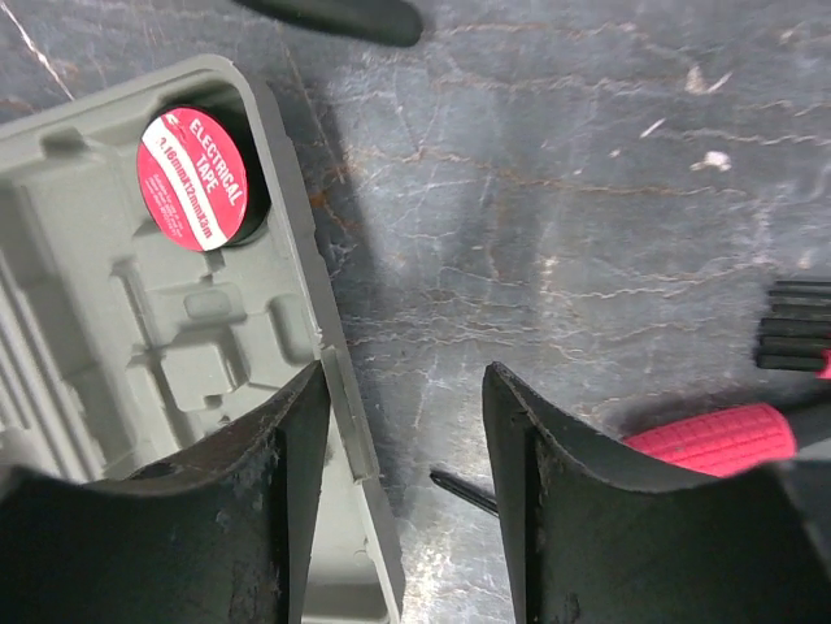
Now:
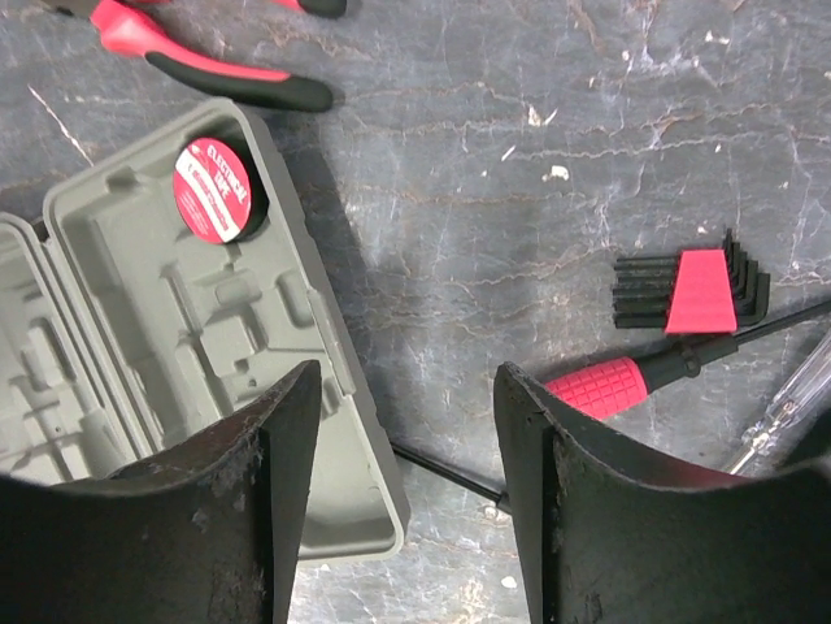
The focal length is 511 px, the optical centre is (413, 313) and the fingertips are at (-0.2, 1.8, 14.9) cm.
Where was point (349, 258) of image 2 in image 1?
[419, 249]
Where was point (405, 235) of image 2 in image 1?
[498, 227]
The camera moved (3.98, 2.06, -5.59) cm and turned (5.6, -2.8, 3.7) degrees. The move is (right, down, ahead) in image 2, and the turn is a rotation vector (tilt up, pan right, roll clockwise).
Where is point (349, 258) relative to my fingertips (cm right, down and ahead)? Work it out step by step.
In image 1: (419, 249)
Lens distortion: small
With the camera's turn undone = (419, 249) rotated by (-5.6, 2.8, -3.7) degrees = (441, 298)
Parallax in x = 441 - 349 = 92 px
Pixels from centre = 441 - 413 = 28 px
Depth = (focal length · move right - pixels from centre · move ahead) / parallax = (511 · 3.98 - 28 · (-5.59)) / 92 = (2033.78 - (-156.52)) / 92 = 2190.3 / 92 = 23.8 cm
Right of the camera = (x - centre x) · depth / focal length = (349 - 413) · 23.8 / 511 = -3.0 cm
Down from the camera = (y - centre y) · depth / focal length = (258 - 313) · 23.8 / 511 = -2.6 cm
From the fingertips = (right, down, depth) - fingertips = (-3.0, -2.6, 23.8) - (-0.2, 1.8, 14.9) = (-2.8, -4.4, 8.9) cm
Would the fingertips close on that exact spot? no
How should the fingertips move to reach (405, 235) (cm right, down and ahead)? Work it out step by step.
In image 1: (498, 227)
Lens distortion: small
With the camera's turn undone = (498, 227) rotated by (-5.6, 2.8, -3.7) degrees = (519, 271)
Parallax in x = 519 - 405 = 114 px
Pixels from centre = 519 - 413 = 106 px
Depth = (focal length · move right - pixels from centre · move ahead) / parallax = (511 · 3.98 - 106 · (-5.59)) / 114 = (2033.78 - (-592.54)) / 114 = 2626.32 / 114 = 23.0 cm
Right of the camera = (x - centre x) · depth / focal length = (405 - 413) · 23.0 / 511 = -0.4 cm
Down from the camera = (y - centre y) · depth / focal length = (235 - 313) · 23.0 / 511 = -3.5 cm
From the fingertips = (right, down, depth) - fingertips = (-0.4, -3.5, 23.0) - (-0.2, 1.8, 14.9) = (-0.2, -5.3, 8.1) cm
Would the fingertips close on that exact spot? no
